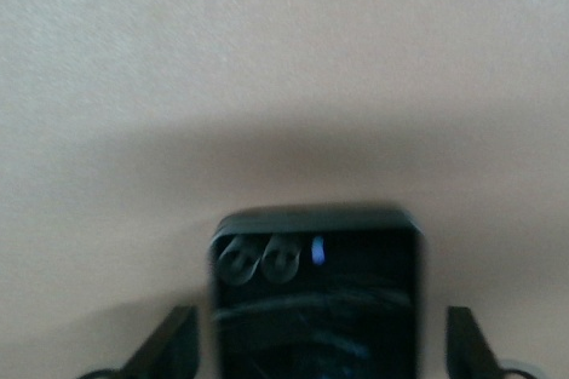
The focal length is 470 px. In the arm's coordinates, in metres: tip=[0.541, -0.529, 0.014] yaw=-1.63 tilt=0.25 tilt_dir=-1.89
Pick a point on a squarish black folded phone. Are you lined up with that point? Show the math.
Squarish black folded phone: at (316, 333)
Spot straight below the gripper: (321, 321)
Gap right in the image ~ -0.003 m
Gap up in the image ~ -0.001 m
Image right, in the arm's axes = (cos(yaw), sin(yaw)) = (cos(-1.63), sin(-1.63)) = (-0.059, -0.998)
Image up, in the arm's axes = (-sin(yaw), cos(yaw)) = (0.998, -0.059)
Move = gap right * image right + gap up * image up = -0.003 * (-0.059, -0.998) + (-0.001) * (0.998, -0.059) = (-0.001, 0.003) m
Target = tip + move = (0.541, -0.529) + (-0.001, 0.003) = (0.540, -0.526) m
Distance to move = sqrt((-0.001)**2 + 0.003**2) = 0.003 m
Lined up (within 0.02 m)? 0.003 < 0.02, so yes
